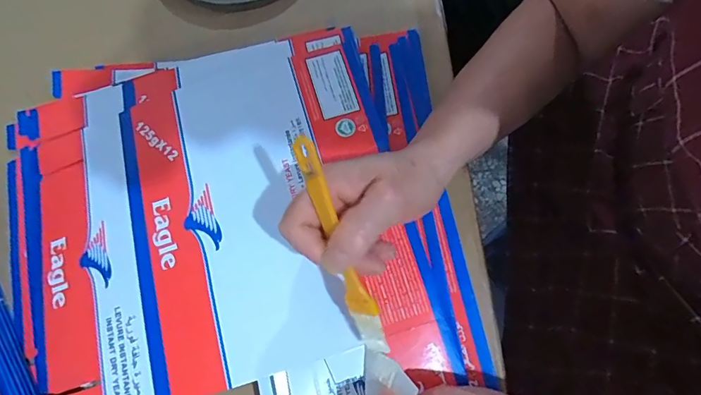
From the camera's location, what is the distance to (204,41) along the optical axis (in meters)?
0.43

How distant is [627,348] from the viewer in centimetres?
36.9

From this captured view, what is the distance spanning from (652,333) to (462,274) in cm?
17.6

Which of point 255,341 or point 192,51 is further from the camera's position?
point 192,51

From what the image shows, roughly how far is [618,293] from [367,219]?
28.3cm

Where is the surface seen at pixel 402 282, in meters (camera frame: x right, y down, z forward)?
(0.036, 0.060, 0.306)

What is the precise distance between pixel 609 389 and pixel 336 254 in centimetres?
28.7

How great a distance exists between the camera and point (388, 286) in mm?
303

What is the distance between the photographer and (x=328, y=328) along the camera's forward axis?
0.973ft

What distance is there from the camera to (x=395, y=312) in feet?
0.99

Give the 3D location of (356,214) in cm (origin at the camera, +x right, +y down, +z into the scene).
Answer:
(0.3, 0.9, 23.5)

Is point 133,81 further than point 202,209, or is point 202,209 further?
point 133,81

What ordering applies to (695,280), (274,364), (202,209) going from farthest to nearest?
1. (695,280)
2. (202,209)
3. (274,364)

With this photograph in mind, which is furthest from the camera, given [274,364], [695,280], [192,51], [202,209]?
[192,51]

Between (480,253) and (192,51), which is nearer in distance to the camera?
(480,253)

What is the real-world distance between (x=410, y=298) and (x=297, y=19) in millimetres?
279

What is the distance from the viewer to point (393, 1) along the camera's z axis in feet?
1.34

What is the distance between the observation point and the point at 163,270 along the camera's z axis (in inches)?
12.35

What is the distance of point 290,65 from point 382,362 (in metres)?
0.24

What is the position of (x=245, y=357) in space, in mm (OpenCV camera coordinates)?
(-70, 107, 289)

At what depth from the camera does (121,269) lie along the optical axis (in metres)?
0.32

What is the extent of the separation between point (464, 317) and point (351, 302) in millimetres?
107

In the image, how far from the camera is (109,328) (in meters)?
0.31
